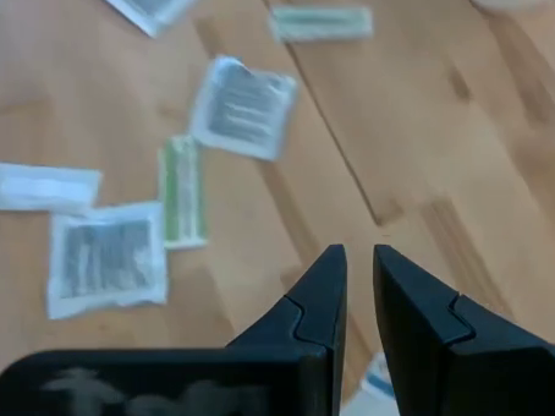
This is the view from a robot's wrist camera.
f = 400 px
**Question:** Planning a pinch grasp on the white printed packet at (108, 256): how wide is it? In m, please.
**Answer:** 0.055 m

